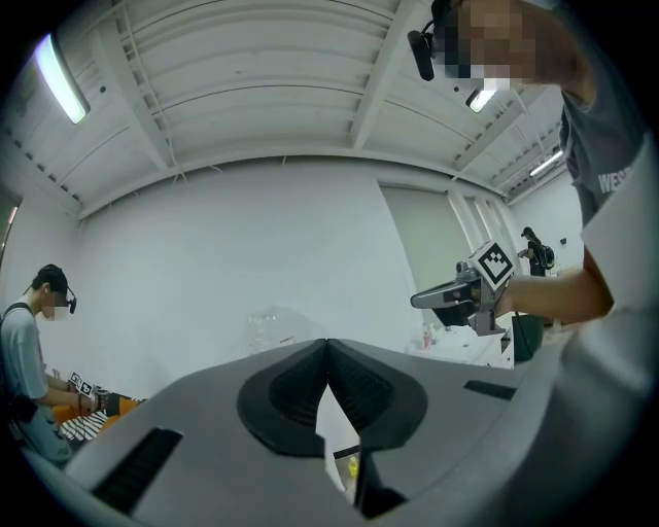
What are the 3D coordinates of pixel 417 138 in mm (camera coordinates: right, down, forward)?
(953, -1329, 1250)

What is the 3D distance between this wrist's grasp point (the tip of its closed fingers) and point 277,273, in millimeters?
958

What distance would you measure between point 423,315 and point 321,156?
5.618 ft

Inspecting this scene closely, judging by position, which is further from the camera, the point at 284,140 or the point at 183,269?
the point at 284,140

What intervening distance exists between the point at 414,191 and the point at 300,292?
1773 millimetres

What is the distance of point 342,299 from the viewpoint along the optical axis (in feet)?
3.33

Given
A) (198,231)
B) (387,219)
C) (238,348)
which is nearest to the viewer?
(238,348)

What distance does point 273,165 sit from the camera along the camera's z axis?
126.2cm

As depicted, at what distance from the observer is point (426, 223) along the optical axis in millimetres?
1534

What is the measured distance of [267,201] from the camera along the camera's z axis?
114.2cm

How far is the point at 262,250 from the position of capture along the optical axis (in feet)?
3.38

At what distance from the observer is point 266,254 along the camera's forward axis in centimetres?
102.7

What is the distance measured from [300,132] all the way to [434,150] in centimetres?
153.9

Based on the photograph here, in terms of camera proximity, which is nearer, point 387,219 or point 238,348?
point 238,348

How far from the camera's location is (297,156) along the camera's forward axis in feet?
4.37

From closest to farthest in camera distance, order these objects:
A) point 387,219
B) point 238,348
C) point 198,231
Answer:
point 238,348 < point 198,231 < point 387,219

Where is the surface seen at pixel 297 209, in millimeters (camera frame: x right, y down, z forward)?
(-238, -419, 1158)

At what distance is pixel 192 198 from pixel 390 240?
1.75 m

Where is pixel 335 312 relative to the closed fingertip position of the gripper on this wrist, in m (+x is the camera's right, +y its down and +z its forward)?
(0.041, 0.268, 0.876)

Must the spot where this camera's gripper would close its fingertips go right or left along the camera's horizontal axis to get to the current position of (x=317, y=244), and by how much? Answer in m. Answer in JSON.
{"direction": "left", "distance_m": 0.080}

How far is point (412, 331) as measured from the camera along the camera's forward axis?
3.339ft

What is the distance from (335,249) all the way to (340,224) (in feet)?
0.70

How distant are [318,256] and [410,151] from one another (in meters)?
1.61

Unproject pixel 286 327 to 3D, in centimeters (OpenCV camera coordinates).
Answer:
(-18.7, 29.6, 66.9)

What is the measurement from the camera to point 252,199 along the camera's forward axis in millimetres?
1129

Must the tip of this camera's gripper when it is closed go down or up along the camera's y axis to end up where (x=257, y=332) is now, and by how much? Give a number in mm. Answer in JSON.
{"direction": "down", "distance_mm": 264}

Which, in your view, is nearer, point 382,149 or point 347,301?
point 347,301
